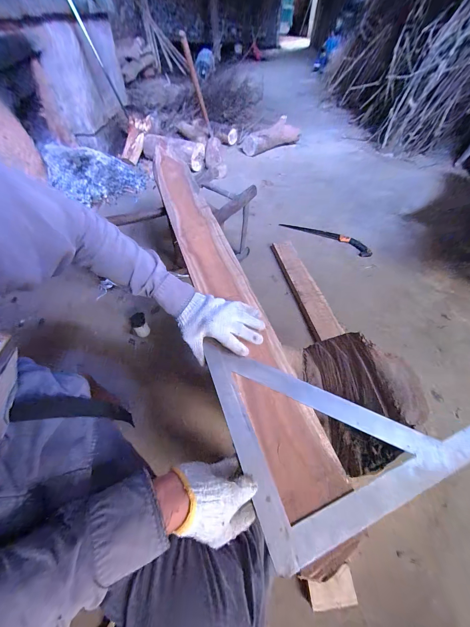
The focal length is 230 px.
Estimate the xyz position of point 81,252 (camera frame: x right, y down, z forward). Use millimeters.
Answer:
(-256, -102, 376)

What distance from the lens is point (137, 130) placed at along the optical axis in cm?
179.1

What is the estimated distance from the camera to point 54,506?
252mm

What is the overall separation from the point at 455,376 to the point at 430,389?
0.324 feet

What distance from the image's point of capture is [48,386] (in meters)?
0.34

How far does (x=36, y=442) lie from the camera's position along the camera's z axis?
0.969ft

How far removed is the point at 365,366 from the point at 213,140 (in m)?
1.95

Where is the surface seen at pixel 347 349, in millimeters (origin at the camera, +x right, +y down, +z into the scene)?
(260, 84, 520)

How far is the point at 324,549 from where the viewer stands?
305 millimetres

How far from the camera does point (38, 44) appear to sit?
141.1 centimetres

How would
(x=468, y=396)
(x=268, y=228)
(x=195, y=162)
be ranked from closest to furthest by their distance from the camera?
(x=468, y=396)
(x=268, y=228)
(x=195, y=162)

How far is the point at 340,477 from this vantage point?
1.165 feet

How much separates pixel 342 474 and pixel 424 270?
3.999ft

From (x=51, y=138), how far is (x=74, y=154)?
0.557ft

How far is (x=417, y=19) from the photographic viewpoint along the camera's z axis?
1544 mm

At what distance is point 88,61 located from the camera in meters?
1.60

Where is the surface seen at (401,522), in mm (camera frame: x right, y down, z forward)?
(452, 569, 613)

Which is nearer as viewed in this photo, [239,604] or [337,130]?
[239,604]

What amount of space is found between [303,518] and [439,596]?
0.57 metres

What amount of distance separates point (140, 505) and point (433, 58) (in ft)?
8.59

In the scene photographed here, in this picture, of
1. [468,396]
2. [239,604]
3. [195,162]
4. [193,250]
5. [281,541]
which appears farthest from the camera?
[195,162]

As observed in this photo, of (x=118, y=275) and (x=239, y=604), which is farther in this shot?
(x=118, y=275)

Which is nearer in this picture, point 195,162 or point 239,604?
point 239,604
